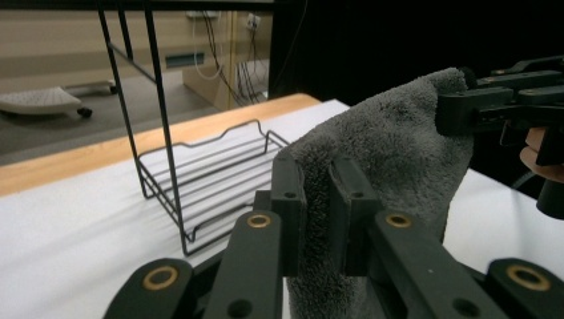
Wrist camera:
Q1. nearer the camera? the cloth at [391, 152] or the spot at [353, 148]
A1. the spot at [353, 148]

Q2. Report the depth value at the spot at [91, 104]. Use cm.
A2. 174.1 cm

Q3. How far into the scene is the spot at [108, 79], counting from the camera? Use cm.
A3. 131.3 cm

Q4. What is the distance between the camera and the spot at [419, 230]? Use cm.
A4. 6.4 cm

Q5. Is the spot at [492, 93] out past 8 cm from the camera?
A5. yep

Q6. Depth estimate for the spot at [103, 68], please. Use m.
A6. 1.278 m

